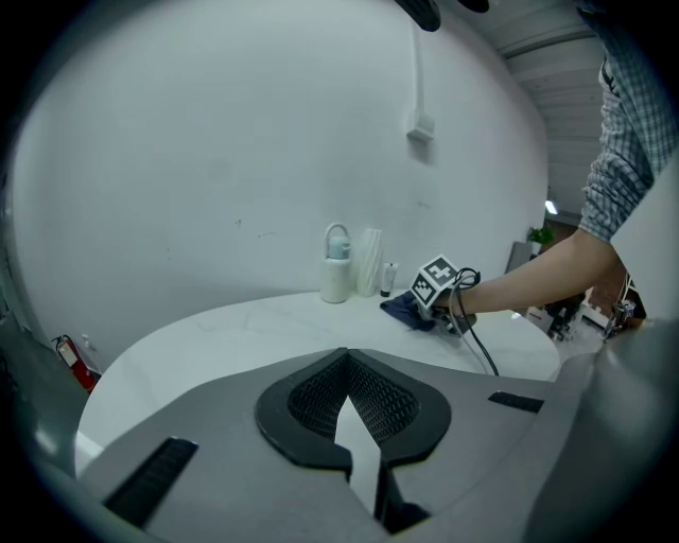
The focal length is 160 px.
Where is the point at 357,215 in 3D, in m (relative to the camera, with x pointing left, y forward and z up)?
(-0.041, 0.463, 0.166)

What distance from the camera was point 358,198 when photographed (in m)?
0.446

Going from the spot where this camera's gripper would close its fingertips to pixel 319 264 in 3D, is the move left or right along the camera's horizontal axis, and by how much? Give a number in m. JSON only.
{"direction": "left", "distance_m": 0.079}

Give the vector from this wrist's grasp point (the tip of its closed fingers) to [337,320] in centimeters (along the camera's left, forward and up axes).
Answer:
(2.1, 28.0, -7.1)

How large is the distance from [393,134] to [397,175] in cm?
13.6

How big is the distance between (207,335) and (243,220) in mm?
300

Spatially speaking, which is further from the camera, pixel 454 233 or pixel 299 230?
pixel 454 233

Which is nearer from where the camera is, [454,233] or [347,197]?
[347,197]

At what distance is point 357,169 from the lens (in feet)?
1.358

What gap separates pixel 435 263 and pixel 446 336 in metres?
0.203

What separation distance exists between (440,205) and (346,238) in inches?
16.19

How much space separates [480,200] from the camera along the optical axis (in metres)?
0.579

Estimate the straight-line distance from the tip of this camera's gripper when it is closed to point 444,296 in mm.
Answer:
266

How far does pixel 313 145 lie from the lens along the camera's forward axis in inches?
14.24

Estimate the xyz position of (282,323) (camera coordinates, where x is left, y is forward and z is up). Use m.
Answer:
(0.142, 0.353, -0.124)

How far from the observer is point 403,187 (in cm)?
46.9

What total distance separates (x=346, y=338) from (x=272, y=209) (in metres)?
0.377

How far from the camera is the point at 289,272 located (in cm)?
46.5

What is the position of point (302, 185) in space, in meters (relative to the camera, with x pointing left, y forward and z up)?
(0.108, 0.394, 0.233)

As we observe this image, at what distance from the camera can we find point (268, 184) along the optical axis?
1.211 ft

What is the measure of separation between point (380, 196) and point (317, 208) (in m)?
0.196

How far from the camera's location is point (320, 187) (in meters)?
0.408

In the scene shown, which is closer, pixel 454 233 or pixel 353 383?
pixel 353 383

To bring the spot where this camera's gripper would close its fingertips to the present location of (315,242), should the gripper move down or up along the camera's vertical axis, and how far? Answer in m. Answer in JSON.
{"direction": "up", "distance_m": 0.138}

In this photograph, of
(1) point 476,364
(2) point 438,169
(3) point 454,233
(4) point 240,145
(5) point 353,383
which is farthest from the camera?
(3) point 454,233

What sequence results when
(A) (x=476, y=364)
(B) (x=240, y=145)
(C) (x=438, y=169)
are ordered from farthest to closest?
1. (C) (x=438, y=169)
2. (B) (x=240, y=145)
3. (A) (x=476, y=364)

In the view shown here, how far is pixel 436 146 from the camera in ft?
1.448
